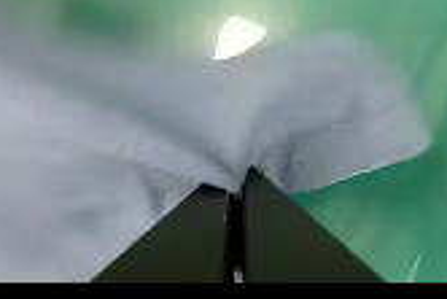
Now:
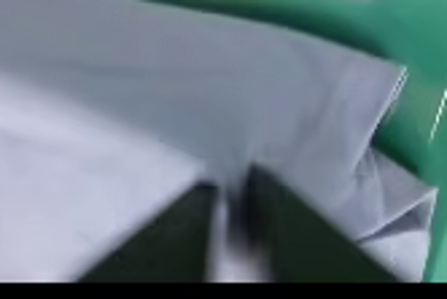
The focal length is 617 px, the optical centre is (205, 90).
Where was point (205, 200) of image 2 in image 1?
on the gripper
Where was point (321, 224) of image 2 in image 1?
on the gripper
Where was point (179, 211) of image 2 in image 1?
on the gripper
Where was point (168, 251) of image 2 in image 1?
on the gripper
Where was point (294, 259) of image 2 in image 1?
on the gripper
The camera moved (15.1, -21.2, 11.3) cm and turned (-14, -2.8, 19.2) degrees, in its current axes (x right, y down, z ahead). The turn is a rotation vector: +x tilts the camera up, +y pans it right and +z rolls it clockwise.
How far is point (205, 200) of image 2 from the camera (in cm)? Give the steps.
In image 1: it moves with the camera, so can't triangulate
Depth by eye ~ 14.0 cm
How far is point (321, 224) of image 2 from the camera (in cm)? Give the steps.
In image 1: it moves with the camera, so can't triangulate
Depth by eye ~ 12.4 cm
